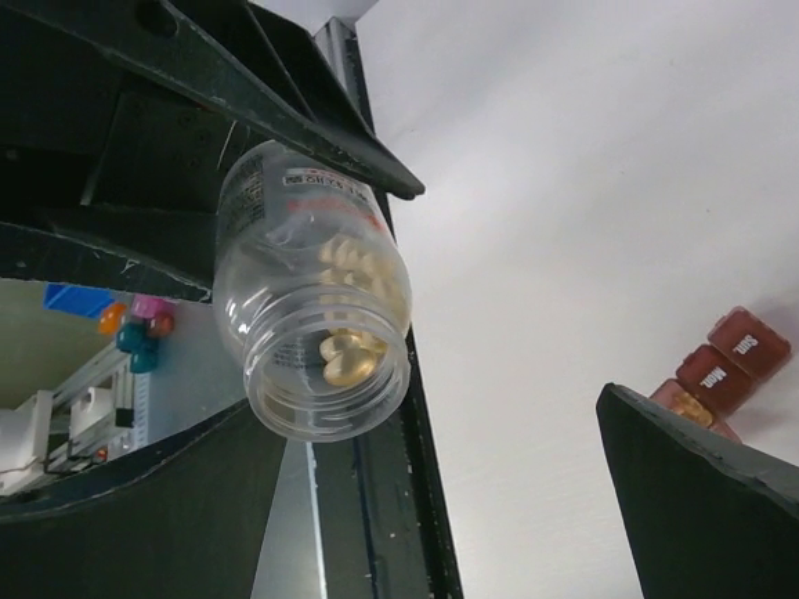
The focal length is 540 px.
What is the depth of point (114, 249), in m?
0.160
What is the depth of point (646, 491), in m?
0.116
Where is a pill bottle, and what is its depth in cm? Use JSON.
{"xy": [310, 282], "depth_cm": 12.0}
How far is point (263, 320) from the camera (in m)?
0.117
